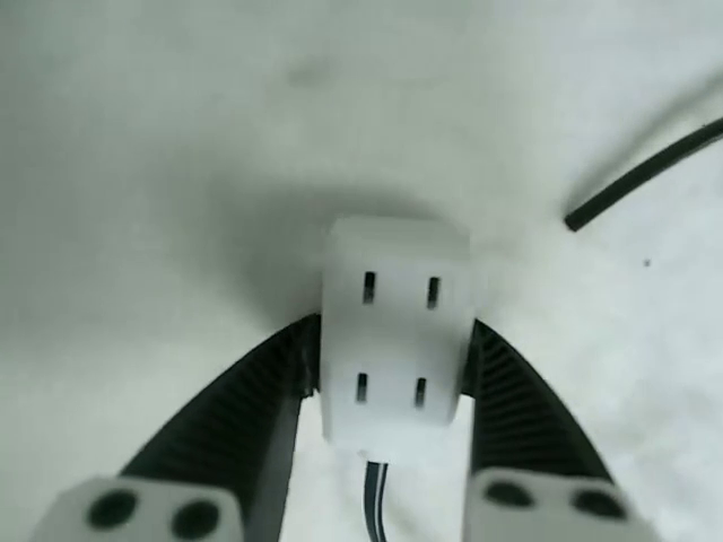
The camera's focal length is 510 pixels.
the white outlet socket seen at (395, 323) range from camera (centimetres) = 10.5
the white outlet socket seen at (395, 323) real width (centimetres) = 3.1
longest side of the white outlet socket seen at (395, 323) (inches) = 2.2
